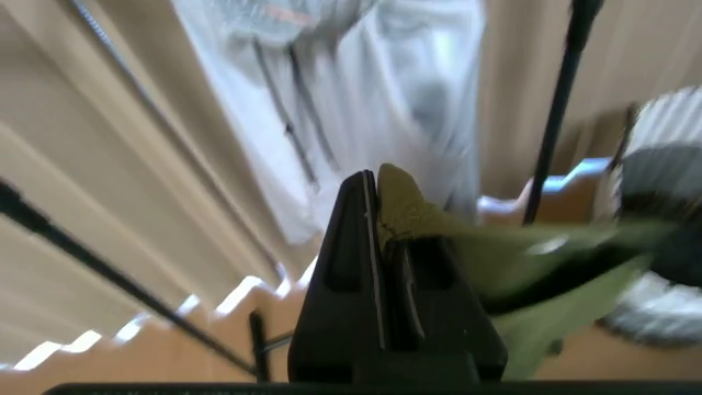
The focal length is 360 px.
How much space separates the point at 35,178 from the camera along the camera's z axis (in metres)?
0.723

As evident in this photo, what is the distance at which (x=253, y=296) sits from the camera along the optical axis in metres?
1.199

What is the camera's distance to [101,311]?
1.108m

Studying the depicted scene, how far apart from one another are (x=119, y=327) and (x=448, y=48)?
1.368 m

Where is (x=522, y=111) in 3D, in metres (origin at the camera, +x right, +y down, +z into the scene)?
(0.446, -0.218, 0.907)

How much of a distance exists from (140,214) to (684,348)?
1.315m

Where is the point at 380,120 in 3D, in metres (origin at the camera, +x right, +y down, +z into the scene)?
(0.029, -0.066, 0.309)

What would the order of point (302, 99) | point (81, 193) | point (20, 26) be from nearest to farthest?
point (302, 99) < point (20, 26) < point (81, 193)

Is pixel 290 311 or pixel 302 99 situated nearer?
pixel 302 99

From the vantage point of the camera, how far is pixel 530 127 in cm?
95.4

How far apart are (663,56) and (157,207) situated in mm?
1307

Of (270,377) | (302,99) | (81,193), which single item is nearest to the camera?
(302,99)

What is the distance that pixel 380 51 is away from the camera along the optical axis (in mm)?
250

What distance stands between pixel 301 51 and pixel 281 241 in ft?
2.544

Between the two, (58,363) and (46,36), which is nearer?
(46,36)

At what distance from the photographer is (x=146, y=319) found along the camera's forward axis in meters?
1.224

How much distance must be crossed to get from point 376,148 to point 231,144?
49.4 cm

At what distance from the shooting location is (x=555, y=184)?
118.7 centimetres

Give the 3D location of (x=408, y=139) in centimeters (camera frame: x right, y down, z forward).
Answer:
(5.0, -4.7, 29.3)

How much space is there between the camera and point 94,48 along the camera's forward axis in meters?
0.555

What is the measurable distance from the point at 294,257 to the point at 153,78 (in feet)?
2.149

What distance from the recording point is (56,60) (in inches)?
23.60
